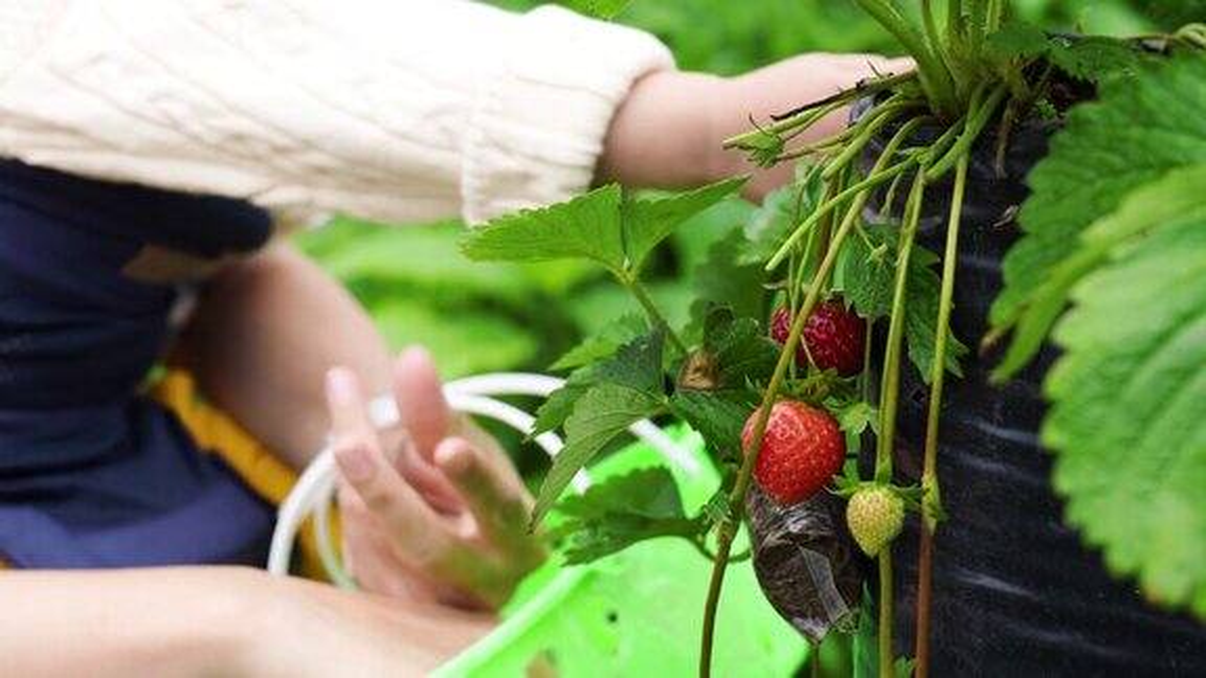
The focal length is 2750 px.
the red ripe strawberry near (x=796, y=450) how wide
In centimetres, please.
3.2 cm
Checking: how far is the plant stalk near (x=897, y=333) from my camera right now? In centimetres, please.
82.5 cm
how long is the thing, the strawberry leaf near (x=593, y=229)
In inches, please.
3.6 in
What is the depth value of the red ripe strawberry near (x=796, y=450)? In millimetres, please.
839 mm
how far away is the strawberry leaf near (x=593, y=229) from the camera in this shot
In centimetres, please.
86.7 cm
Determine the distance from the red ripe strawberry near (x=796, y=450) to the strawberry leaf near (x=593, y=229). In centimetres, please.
9.7 cm
